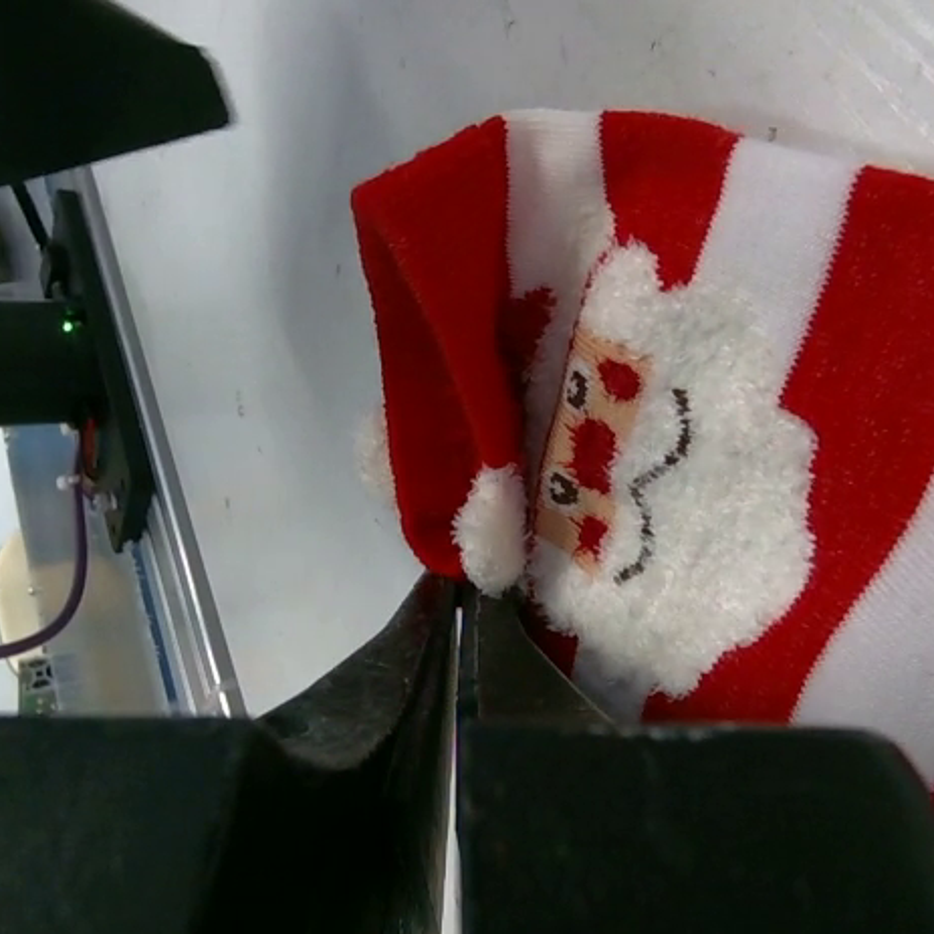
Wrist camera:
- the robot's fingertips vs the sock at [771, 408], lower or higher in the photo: lower
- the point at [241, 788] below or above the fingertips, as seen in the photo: below
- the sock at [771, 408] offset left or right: right by 0.04 m
